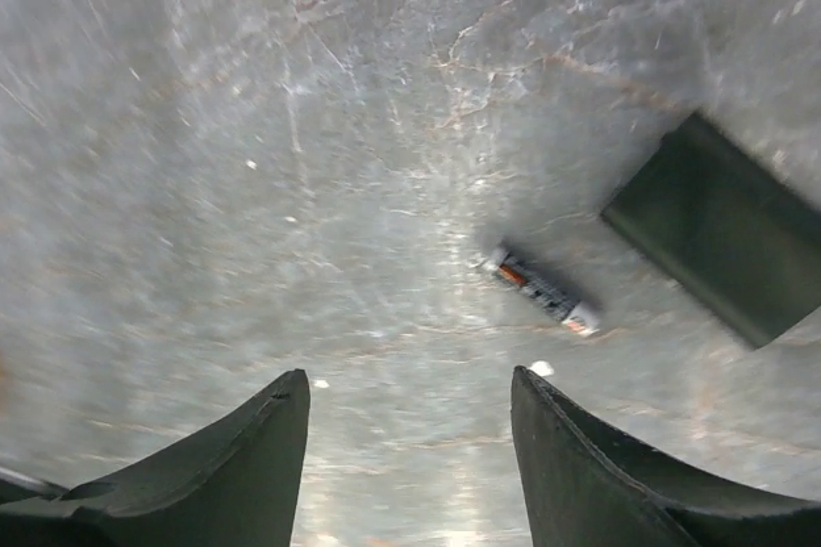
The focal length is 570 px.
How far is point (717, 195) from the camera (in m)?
0.160
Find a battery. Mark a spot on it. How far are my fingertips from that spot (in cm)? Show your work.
Where the fingertips would meet: pixel (409, 382), depth ~ 14.9 cm
Battery: pixel (558, 303), depth ~ 18.8 cm
Forward = object depth - fingertip depth = 18.8 - 14.9 = 3.9 cm
Right of the fingertips ~ 4.9 cm
Down from the fingertips ~ -2.2 cm
Total distance = sqrt(forward**2 + right**2 + down**2) = sqrt(3.9**2 + 4.9**2 + (-2.2)**2) = 6.6 cm
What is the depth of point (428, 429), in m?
0.239
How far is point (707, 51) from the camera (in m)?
0.153
